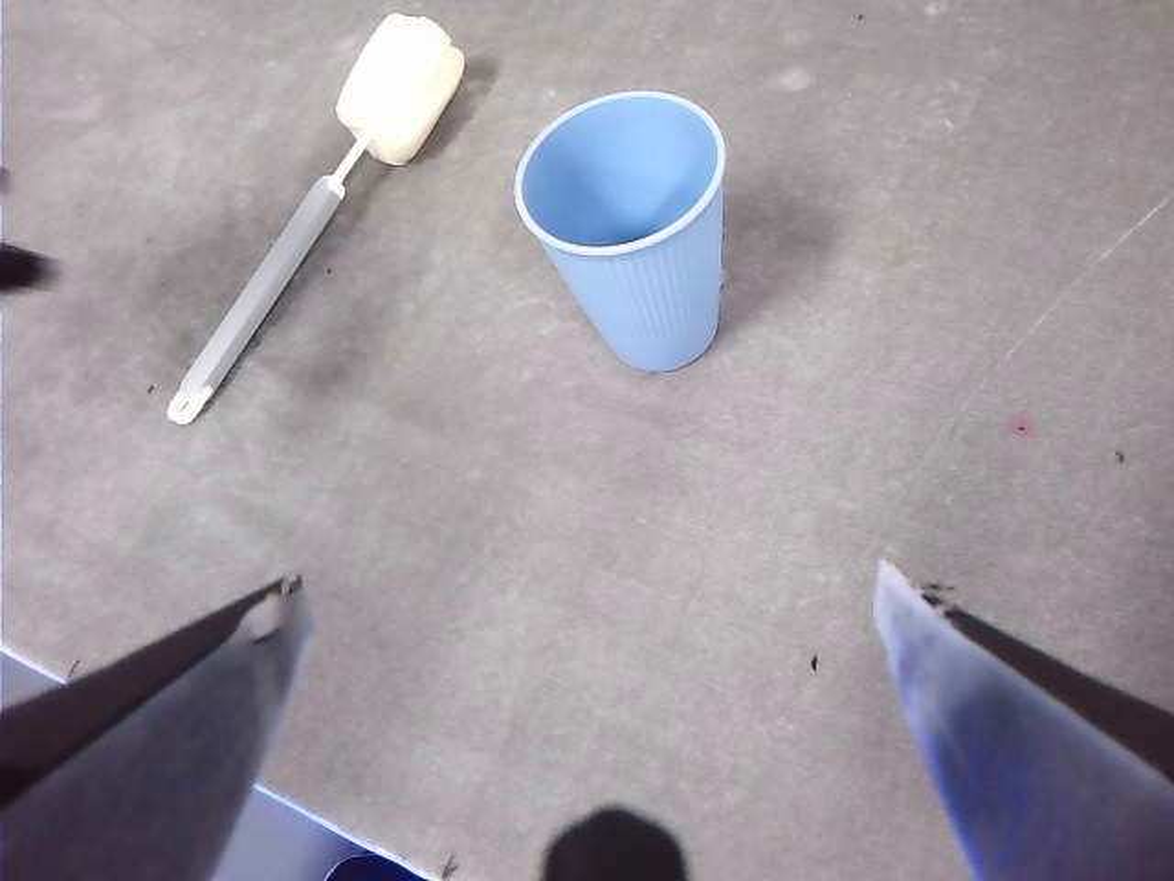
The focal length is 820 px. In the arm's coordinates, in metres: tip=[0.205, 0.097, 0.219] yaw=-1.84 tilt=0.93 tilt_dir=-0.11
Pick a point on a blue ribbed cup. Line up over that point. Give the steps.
Blue ribbed cup: pixel (617, 184)
Going straight down, the gripper lands at: (708, 794)
Offset right in the image ≈ -0.020 m
Offset up in the image ≈ 0.237 m
Image right, in the arm's axes = (cos(yaw), sin(yaw)) = (cos(-1.84), sin(-1.84)) = (-0.266, -0.964)
Image up, in the arm's axes = (-sin(yaw), cos(yaw)) = (0.964, -0.266)
Move = offset right × image right + offset up × image up = -0.020 × (-0.266, -0.964) + 0.237 × (0.964, -0.266) = (0.234, -0.044) m
Target = tip + move = (0.205, 0.097) + (0.234, -0.044) = (0.439, 0.053) m
Distance to move = √(0.234² + (-0.044)²) = 0.238 m
Lined up before moving (within 0.02 m)? 0.238 ≥ 0.02, so no
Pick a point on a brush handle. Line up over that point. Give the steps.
Brush handle: pixel (210, 368)
Going straight down, the gripper lands at: (708, 794)
Offset right in the image ≈ -0.257 m
Offset up in the image ≈ 0.216 m
Image right, in the arm's axes = (cos(yaw), sin(yaw)) = (cos(-1.84), sin(-1.84)) = (-0.266, -0.964)
Image up, in the arm's axes = (-sin(yaw), cos(yaw)) = (0.964, -0.266)
Move = offset right × image right + offset up × image up = -0.257 × (-0.266, -0.964) + 0.216 × (0.964, -0.266) = (0.277, 0.190) m
Target = tip + move = (0.205, 0.097) + (0.277, 0.190) = (0.482, 0.287) m
Distance to move = √(0.277² + 0.190²) = 0.336 m
Lined up before moving (within 0.02 m)? 0.336 ≥ 0.02, so no
